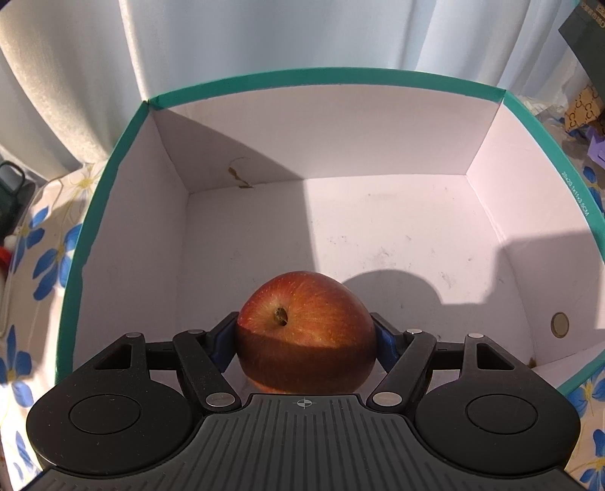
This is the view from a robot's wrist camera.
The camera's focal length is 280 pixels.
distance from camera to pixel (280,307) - 11 centimeters
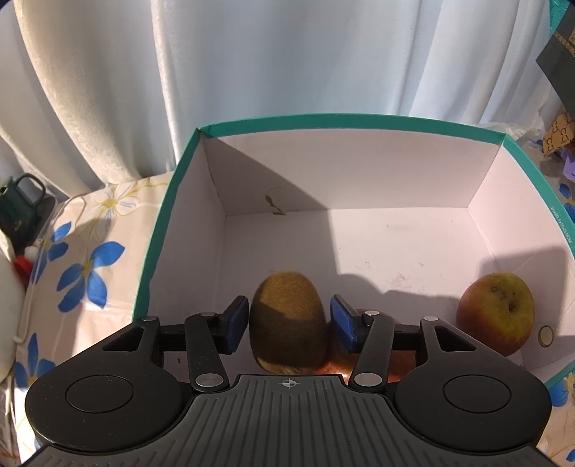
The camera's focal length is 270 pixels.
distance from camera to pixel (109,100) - 22 centimeters
